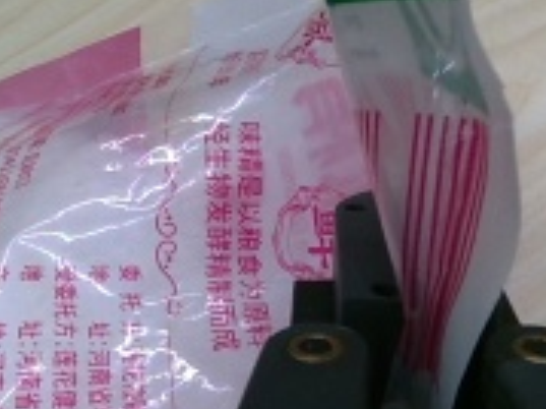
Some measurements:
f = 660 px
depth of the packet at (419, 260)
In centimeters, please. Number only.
8.2
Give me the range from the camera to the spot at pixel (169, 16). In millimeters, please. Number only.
215
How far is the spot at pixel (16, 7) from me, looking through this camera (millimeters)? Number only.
239
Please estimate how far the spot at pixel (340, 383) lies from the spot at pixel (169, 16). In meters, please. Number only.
0.170
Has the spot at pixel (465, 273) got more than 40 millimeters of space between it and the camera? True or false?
True
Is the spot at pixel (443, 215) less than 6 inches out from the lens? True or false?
True
